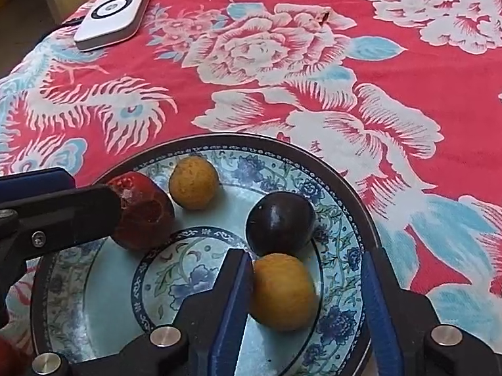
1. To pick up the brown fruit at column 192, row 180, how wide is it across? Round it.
1 inch.
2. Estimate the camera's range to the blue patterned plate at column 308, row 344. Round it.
5 inches.
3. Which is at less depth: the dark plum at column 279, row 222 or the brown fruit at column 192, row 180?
The dark plum.
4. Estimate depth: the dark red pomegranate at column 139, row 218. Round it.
6 inches.
